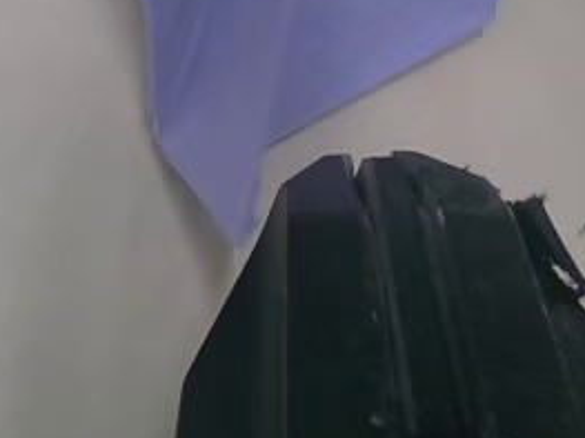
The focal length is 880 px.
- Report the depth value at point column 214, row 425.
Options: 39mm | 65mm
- 65mm
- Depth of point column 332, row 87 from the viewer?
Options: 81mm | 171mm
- 171mm
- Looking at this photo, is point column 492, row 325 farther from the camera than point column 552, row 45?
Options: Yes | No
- No
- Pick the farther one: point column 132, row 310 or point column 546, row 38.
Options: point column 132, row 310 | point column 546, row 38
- point column 546, row 38
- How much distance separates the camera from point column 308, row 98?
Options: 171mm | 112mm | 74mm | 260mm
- 171mm
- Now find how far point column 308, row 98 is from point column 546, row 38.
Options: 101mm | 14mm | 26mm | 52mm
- 52mm
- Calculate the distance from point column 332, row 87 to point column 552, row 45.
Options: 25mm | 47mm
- 47mm
